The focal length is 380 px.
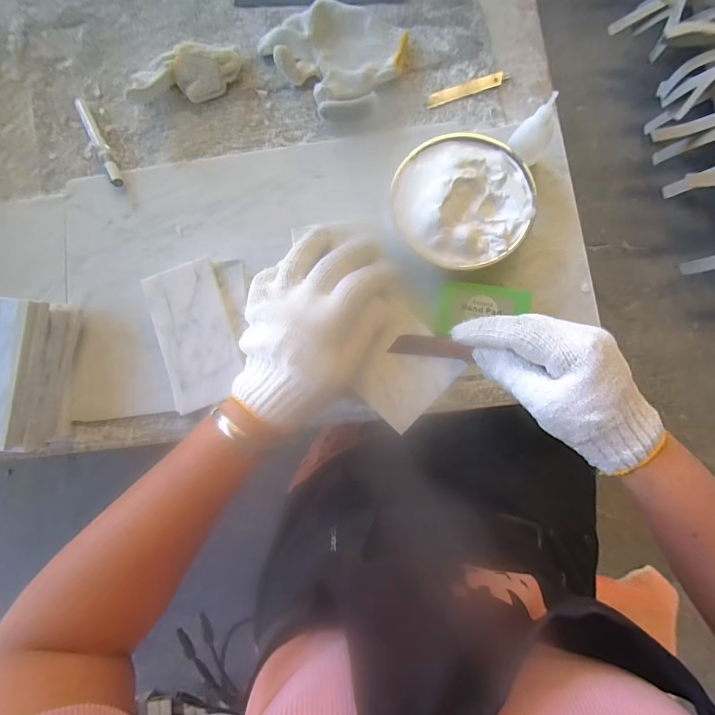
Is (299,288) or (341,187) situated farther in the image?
(341,187)

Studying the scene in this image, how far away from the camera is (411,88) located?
47.2 centimetres

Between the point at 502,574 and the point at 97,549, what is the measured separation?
0.914 ft

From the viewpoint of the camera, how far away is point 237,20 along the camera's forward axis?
0.502 meters

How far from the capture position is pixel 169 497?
0.263 metres

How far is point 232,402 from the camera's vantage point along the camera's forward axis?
28.8 cm

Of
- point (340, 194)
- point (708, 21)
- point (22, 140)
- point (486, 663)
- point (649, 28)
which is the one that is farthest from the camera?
point (649, 28)

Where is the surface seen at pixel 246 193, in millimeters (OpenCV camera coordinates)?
(-135, -199, 465)

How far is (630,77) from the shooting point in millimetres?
1266

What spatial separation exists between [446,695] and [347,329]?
21.5 centimetres

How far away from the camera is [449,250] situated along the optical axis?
39.6cm

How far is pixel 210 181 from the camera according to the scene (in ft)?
1.540

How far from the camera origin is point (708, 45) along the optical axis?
3.605ft

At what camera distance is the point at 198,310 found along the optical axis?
1.330 ft

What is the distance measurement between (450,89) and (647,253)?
109.5 cm

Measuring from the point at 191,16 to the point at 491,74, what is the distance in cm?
39.9

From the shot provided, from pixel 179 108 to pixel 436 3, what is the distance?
353 mm

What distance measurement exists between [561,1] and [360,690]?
2.403 m

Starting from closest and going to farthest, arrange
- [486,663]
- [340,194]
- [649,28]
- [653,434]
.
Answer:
[486,663]
[653,434]
[340,194]
[649,28]

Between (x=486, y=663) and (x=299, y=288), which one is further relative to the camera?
(x=299, y=288)

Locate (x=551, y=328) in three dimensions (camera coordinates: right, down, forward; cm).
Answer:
(13.1, -1.9, 25.9)

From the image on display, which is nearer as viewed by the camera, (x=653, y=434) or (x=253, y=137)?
(x=653, y=434)

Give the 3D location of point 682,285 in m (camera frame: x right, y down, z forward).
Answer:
(1.022, -0.226, 1.209)
